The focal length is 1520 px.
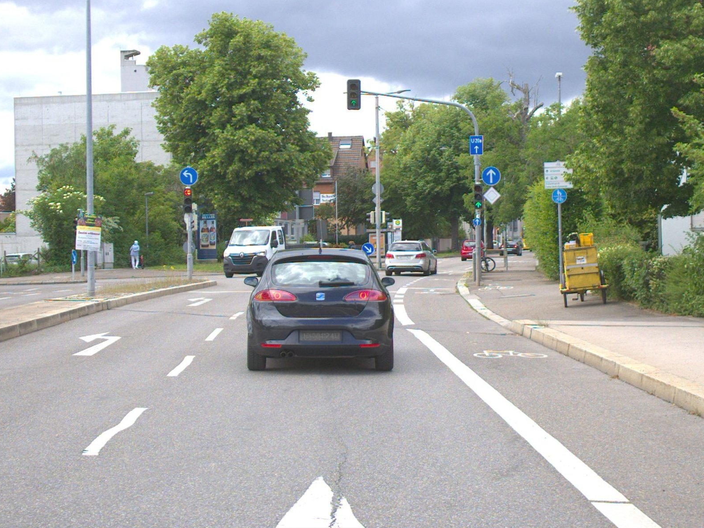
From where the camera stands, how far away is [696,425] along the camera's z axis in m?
13.2

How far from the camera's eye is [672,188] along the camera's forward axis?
27.5m

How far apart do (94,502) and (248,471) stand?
1.56 meters

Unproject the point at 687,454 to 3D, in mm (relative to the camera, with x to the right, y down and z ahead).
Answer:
(2513, 1421, 11427)

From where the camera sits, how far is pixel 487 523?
8622 mm

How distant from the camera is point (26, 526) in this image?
8.14m

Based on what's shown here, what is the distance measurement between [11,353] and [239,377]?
430cm

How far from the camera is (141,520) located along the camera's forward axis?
332 inches

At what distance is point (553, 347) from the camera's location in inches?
887

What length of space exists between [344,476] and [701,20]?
18.7 metres

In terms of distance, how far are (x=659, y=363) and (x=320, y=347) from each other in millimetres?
4032

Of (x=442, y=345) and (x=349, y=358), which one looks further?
(x=442, y=345)

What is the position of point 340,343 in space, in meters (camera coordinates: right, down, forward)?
(-0.12, 0.87, 16.82)

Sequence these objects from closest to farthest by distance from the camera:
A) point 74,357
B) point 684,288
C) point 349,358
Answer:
point 349,358 → point 74,357 → point 684,288

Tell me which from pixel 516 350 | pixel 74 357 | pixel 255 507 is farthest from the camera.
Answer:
pixel 516 350

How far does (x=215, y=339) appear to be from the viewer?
79.3 ft

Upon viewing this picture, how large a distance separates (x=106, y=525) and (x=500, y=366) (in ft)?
37.2

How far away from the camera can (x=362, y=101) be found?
1933 inches

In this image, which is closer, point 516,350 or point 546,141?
point 516,350

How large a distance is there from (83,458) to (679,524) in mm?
4353

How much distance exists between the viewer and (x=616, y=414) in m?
13.9

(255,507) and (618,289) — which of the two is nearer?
(255,507)

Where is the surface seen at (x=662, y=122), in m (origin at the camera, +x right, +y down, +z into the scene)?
(5.58, -2.52, 27.37)
